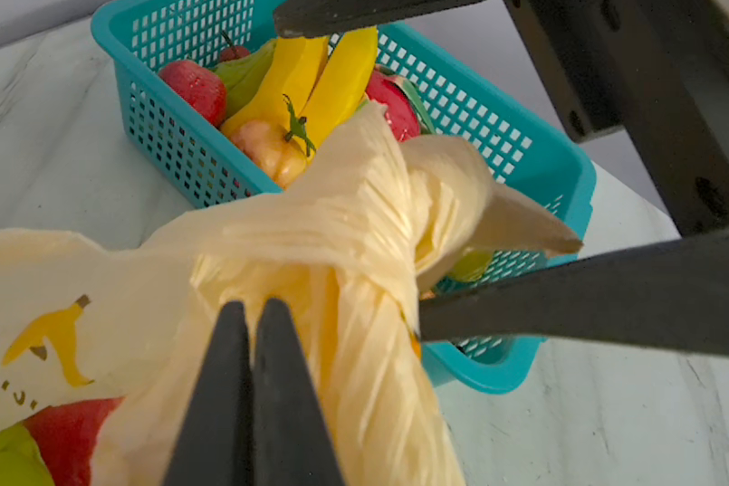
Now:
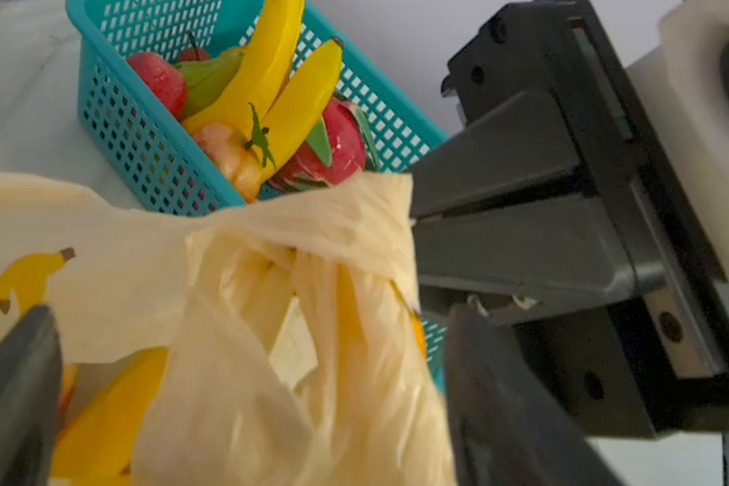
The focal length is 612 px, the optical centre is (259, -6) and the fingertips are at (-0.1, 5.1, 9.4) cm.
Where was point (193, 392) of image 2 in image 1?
[136, 447]
